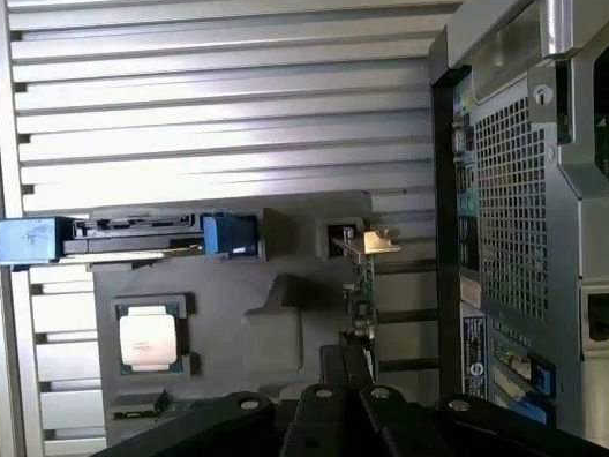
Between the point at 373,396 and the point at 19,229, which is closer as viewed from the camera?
the point at 373,396

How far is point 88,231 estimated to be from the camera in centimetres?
19.8

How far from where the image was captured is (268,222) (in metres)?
0.344

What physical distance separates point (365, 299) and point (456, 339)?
0.099m

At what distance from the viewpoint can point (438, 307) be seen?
336 mm

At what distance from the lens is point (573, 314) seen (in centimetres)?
18.8

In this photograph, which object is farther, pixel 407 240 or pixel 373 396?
pixel 407 240

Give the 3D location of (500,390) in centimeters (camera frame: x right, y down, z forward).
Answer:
(12.9, 10.7, 29.6)

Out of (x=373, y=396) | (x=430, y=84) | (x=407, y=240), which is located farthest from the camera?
(x=407, y=240)

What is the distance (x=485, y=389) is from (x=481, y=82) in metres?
0.215

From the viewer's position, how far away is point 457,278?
330 millimetres

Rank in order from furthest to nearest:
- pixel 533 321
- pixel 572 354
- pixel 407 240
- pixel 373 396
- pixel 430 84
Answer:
pixel 407 240, pixel 430 84, pixel 533 321, pixel 572 354, pixel 373 396

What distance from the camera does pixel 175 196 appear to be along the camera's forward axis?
1.146ft

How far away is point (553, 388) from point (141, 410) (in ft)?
0.873

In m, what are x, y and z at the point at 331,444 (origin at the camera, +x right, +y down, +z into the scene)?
(0.005, 0.041, 0.085)

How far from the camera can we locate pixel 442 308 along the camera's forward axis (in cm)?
33.4

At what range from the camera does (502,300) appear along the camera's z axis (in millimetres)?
259

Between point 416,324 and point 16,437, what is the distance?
1.071 feet

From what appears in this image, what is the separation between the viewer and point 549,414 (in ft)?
0.683

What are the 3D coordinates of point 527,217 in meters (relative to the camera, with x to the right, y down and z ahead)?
(0.111, -0.005, 0.224)

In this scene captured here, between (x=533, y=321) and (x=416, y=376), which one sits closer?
(x=533, y=321)

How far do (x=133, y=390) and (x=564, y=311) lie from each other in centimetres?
29.7

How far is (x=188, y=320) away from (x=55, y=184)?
148 millimetres
